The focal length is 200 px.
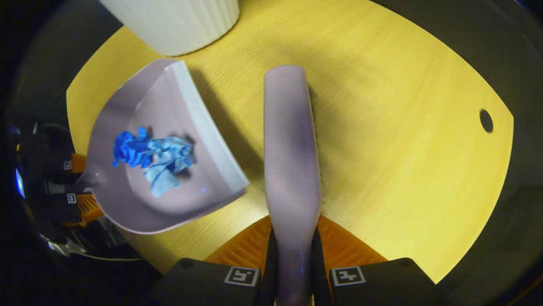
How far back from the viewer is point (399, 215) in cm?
23.9

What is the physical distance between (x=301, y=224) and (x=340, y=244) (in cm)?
2.9

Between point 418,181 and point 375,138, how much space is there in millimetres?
114

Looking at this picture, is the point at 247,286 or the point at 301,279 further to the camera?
the point at 301,279

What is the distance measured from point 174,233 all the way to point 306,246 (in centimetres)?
25.7

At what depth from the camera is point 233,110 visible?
283 millimetres

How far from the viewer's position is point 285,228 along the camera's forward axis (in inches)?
4.37

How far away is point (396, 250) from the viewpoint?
0.230 meters

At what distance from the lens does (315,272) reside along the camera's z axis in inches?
3.08

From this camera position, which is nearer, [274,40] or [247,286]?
[247,286]

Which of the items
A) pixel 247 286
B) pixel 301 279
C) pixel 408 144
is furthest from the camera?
pixel 408 144

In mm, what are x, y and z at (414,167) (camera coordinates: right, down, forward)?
(229, 29, 246)

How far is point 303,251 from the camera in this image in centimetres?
10.6

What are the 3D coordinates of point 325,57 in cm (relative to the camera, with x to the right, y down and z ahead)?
(9.1, -19.2, 28.9)

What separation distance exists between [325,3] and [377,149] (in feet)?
1.361

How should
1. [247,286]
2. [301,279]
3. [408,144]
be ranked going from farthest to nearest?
[408,144] > [301,279] > [247,286]

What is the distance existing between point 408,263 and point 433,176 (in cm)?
27.3

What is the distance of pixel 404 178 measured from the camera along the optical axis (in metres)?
0.247

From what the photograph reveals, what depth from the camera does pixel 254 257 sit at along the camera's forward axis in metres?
0.095

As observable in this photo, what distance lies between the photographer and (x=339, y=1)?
31.4cm

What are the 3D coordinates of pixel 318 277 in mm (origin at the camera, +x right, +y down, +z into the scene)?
(21, 69, 73)

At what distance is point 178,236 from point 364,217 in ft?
0.978

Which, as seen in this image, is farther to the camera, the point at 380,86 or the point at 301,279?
the point at 380,86
